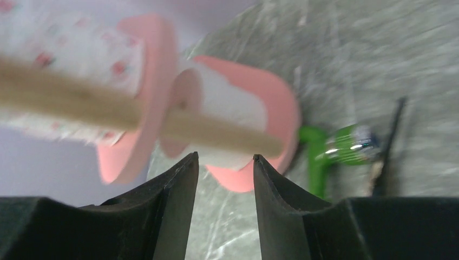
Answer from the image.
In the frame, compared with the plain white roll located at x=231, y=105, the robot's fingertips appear lower.
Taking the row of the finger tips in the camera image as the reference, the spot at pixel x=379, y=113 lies above it.
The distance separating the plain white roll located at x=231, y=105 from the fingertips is 116 mm.
